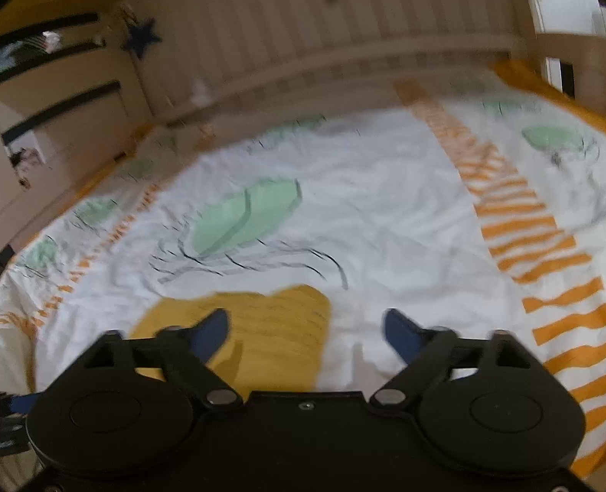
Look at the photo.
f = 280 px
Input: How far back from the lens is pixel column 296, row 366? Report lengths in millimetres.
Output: Around 182 millimetres.
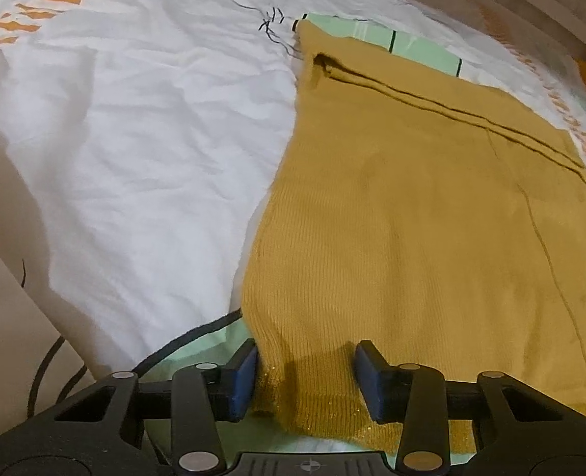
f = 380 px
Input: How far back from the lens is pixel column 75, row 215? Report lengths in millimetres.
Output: Around 158 millimetres.
